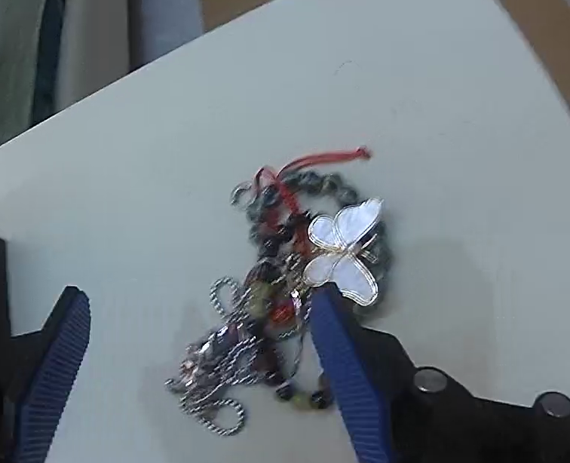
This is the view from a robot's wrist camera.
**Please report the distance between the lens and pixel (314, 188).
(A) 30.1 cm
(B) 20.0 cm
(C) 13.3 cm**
B

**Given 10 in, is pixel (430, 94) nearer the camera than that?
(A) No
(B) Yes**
B

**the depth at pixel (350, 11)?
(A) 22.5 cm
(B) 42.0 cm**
A

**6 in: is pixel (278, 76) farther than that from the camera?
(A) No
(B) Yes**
B

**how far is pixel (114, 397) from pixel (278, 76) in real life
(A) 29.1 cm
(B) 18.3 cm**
B

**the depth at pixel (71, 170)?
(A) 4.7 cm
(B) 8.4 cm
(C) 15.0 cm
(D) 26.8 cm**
D

